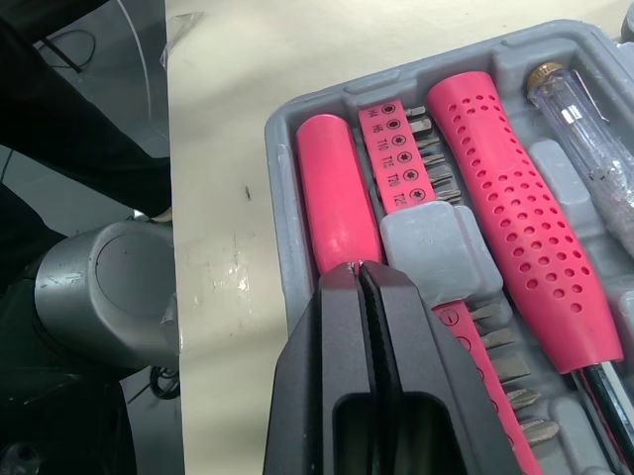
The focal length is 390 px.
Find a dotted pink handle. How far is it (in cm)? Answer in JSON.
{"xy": [515, 197], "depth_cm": 11.3}
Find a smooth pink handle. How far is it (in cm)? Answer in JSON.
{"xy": [336, 187], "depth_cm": 12.4}
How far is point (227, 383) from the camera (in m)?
0.128
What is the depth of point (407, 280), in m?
0.089
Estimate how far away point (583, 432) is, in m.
0.091
